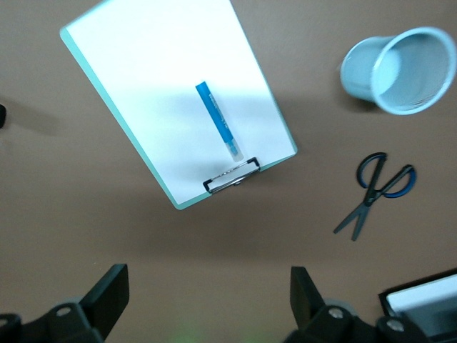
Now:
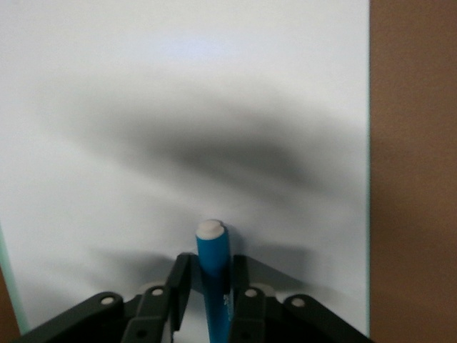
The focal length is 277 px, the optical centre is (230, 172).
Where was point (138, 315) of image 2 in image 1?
on the gripper
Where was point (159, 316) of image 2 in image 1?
on the gripper
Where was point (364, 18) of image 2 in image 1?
out of view
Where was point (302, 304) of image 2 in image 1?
on the gripper
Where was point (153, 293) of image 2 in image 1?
on the gripper
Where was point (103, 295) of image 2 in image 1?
on the gripper
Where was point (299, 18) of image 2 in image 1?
out of view
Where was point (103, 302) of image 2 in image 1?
on the gripper
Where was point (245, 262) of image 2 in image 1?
on the gripper
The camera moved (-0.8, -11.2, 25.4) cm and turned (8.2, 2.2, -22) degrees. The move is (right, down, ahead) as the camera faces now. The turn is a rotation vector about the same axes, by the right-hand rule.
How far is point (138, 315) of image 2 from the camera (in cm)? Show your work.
Same point in image 1: it moves with the camera, so can't triangulate
Depth ≈ 9.6 cm
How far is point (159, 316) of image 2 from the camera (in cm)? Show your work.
Same point in image 1: it moves with the camera, so can't triangulate
Depth ≈ 9.6 cm
